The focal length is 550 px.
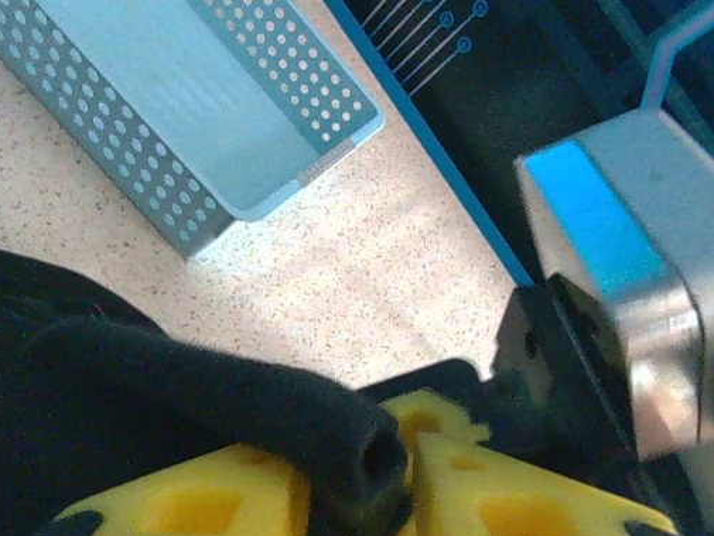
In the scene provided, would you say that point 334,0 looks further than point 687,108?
Yes

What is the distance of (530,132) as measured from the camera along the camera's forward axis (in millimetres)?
629

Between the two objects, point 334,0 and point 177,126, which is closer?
point 177,126

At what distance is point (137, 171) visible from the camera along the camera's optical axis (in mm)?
361

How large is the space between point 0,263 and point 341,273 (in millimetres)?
265

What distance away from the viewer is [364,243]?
0.52 meters

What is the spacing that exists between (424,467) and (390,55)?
2.252 feet

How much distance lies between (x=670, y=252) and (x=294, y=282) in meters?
0.39

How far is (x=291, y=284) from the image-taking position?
1.464 ft

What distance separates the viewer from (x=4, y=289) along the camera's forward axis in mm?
277

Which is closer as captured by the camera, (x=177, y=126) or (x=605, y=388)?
(x=605, y=388)

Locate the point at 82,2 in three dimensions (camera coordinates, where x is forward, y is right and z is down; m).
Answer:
(0.433, -0.220, -0.214)

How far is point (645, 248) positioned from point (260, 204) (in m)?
0.29

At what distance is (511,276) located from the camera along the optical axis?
2.145 ft

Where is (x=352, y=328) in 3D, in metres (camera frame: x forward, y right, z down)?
(0.466, -0.003, 0.051)

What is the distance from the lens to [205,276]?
1.313 feet

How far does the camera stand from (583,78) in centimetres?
57.7

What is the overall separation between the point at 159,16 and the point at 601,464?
50.1cm

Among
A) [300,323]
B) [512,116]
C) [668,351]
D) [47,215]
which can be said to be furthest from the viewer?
[512,116]

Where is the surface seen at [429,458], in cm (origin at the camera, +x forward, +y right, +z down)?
(8.0, 1.0, 2.7)

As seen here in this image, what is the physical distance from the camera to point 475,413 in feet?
0.41

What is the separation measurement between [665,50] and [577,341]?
0.52m

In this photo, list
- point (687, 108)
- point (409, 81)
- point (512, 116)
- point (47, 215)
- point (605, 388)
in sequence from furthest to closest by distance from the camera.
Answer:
point (409, 81)
point (512, 116)
point (687, 108)
point (47, 215)
point (605, 388)
